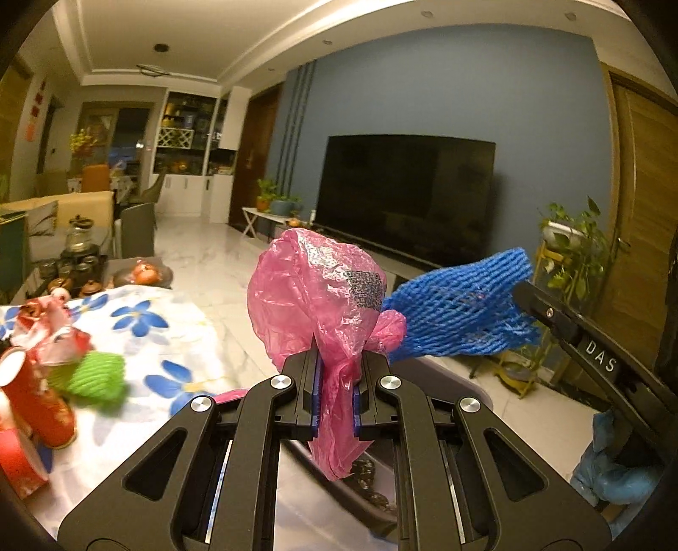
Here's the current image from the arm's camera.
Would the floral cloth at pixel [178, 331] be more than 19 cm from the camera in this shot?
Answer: yes
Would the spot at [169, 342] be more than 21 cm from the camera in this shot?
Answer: yes
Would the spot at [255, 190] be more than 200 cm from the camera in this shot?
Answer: yes
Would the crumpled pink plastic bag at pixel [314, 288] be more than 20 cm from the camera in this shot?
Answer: no
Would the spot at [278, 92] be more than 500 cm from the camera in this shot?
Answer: no
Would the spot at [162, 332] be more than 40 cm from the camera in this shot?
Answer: no
